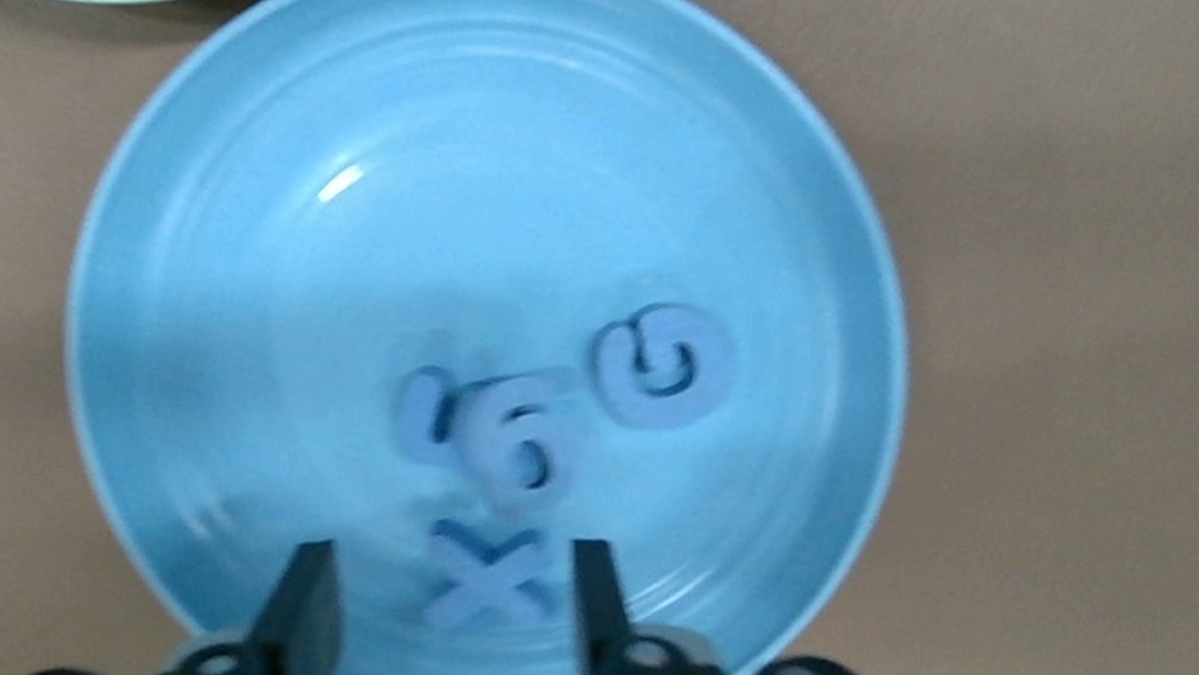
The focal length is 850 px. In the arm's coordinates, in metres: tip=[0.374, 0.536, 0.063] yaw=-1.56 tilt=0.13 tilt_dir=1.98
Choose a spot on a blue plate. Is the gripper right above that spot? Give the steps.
Blue plate: at (448, 158)
Spot straight below the gripper: (495, 454)
Error right in the picture ~ -0.012 m
Error up in the picture ~ 0.078 m
Picture right, in the arm's axes = (cos(yaw), sin(yaw)) = (cos(-1.56), sin(-1.56)) = (0.011, -1.000)
Picture up, in the arm's axes = (-sin(yaw), cos(yaw)) = (1.000, 0.011)
Move = error right * picture right + error up * picture up = -0.012 * (0.011, -1.000) + 0.078 * (1.000, 0.011) = (0.078, 0.013) m
Target = tip + move = (0.374, 0.536) + (0.078, 0.013) = (0.452, 0.549) m
Length of the move = sqrt(0.078**2 + 0.013**2) = 0.079 m
Lined up (within 0.02 m)? 0.079 >= 0.02, so no
